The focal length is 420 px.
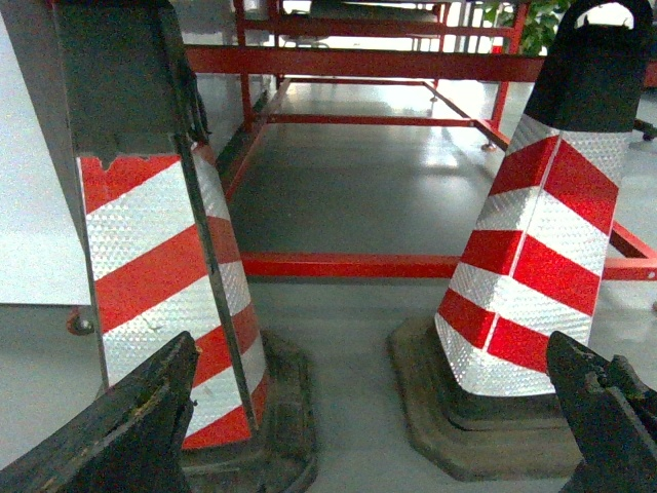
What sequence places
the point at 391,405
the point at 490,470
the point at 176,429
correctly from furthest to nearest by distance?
the point at 391,405 > the point at 490,470 > the point at 176,429

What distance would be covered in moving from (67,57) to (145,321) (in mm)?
282

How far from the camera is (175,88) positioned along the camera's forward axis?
0.399 meters

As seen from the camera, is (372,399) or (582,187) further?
(372,399)

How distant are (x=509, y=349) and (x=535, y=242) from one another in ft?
0.577

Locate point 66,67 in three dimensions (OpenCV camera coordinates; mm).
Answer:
(-250, -173, 380)

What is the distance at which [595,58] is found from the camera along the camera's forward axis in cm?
47.3

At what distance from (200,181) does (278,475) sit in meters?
0.428

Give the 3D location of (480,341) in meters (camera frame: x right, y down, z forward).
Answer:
(0.219, 0.133, 0.636)

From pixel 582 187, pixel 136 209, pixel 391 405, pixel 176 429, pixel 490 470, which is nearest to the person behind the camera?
pixel 176 429

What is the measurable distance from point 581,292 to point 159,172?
581 millimetres

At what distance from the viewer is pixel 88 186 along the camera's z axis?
42.2cm

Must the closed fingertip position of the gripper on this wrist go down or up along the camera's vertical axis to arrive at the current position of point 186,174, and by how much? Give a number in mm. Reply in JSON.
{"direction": "up", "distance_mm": 105}

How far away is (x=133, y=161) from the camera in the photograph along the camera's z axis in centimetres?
41.4

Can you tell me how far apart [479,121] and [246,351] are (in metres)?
1.953

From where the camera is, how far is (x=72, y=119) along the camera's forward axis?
396 mm

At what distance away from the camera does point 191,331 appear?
493 mm

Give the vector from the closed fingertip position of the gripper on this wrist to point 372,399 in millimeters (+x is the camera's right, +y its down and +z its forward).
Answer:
(55, 249, 682)

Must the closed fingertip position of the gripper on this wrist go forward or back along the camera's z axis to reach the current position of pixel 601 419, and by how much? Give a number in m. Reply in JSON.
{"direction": "back", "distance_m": 0.022}

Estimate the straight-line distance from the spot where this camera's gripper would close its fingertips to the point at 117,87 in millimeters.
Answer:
403

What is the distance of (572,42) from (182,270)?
1.716 ft

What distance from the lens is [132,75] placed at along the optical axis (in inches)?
15.18

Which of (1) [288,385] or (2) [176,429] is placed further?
(1) [288,385]

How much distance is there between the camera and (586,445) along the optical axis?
3.27 inches

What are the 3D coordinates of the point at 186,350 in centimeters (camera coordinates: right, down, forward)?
(-4.6, 2.9, 12.5)

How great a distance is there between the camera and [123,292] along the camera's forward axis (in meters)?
0.469

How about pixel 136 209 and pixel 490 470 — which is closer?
pixel 136 209
